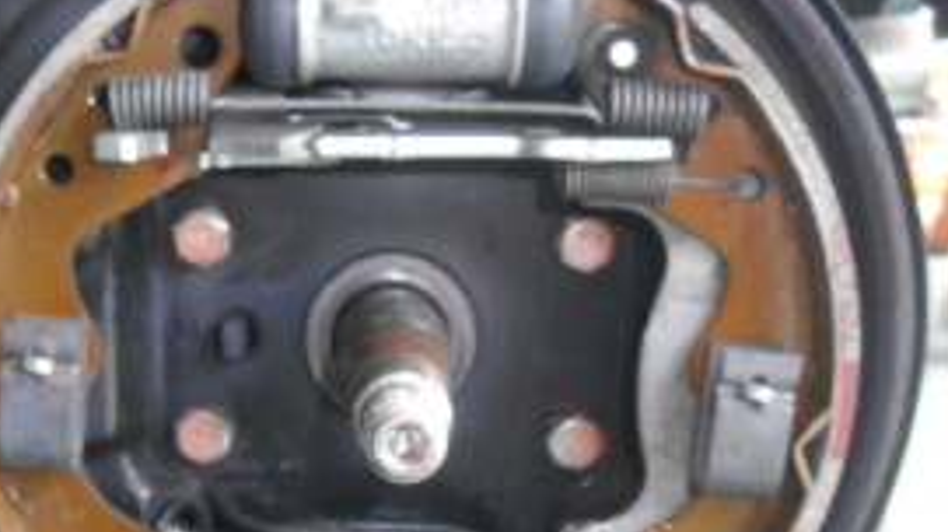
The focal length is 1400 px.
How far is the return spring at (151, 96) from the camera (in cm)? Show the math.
Endpoints: (102, 104), (214, 95)
Real size ≈ 2.2 cm
Apparent size = sqrt((214 - 102)^2 + (104 - 95)^2) = 112 px
Distance = focal length * real size / apparent size = 1400 * 2.2 / 112 = 27.5 cm
